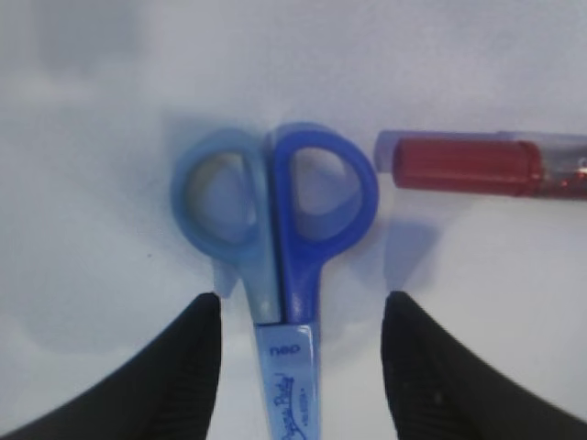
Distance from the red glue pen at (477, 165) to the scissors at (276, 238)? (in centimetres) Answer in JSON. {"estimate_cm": 5.3}
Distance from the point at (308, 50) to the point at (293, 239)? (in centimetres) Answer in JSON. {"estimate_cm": 4.7}
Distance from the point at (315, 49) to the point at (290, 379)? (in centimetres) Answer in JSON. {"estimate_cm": 9.3}
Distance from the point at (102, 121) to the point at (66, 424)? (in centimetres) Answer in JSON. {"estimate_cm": 7.2}
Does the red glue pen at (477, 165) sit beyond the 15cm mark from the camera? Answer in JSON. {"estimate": false}
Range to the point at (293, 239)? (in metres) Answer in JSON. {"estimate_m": 0.118}
